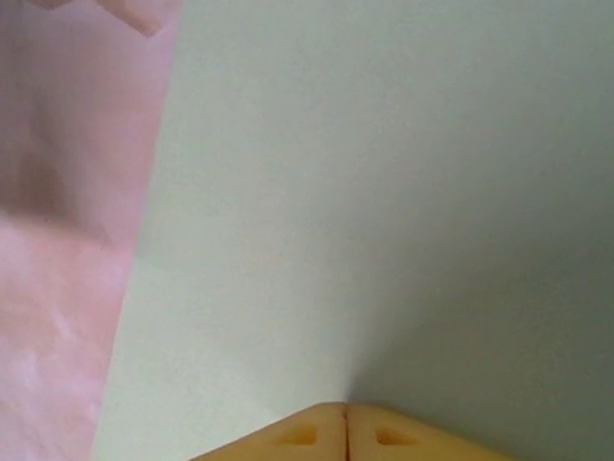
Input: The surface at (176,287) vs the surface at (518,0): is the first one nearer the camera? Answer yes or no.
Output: No.
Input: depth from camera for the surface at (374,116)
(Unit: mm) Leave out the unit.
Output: 80
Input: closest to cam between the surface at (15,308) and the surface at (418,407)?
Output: surface at (418,407)
